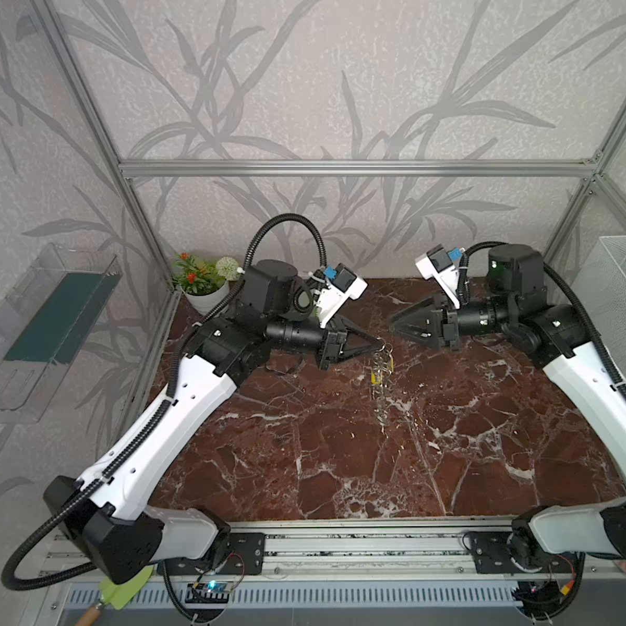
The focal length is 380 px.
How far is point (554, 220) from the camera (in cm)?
110.7
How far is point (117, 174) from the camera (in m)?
0.94
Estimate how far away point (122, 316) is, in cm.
101.4
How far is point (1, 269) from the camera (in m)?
0.65
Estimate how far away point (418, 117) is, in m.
0.89
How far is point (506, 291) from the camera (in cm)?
53.4
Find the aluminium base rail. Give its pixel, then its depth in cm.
(383, 561), 74.4 cm
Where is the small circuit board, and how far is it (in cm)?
(216, 592), 72.7 cm
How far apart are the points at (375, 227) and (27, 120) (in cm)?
80.7
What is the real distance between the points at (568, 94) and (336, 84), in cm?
51.6
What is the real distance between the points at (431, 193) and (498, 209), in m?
0.21
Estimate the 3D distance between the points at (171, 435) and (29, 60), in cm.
77.2
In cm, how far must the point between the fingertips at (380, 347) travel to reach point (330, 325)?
10.1
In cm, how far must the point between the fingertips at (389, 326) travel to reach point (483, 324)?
13.9
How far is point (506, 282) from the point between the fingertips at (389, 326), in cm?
18.1
